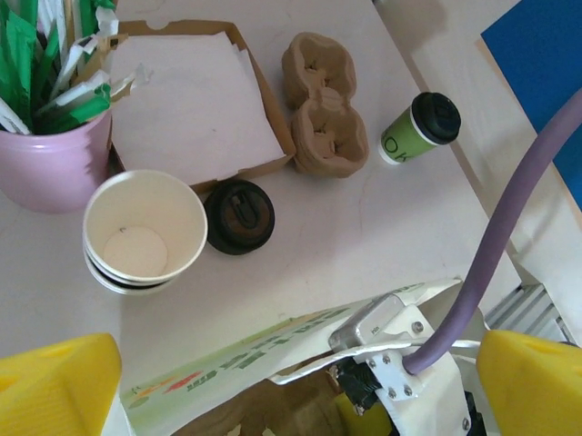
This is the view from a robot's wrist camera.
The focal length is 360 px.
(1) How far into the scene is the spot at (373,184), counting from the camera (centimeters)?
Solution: 59.5
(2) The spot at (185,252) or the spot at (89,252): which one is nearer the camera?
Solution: spot at (89,252)
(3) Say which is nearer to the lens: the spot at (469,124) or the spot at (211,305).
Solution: spot at (211,305)
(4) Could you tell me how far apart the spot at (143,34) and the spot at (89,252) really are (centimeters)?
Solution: 32.7
